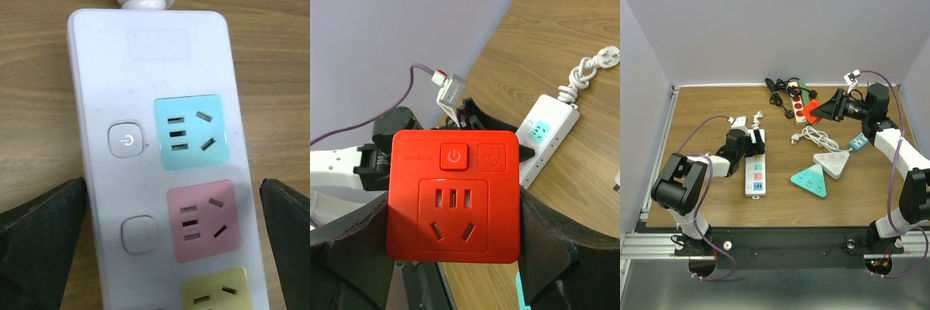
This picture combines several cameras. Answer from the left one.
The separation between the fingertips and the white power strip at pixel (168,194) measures 1.0 cm.
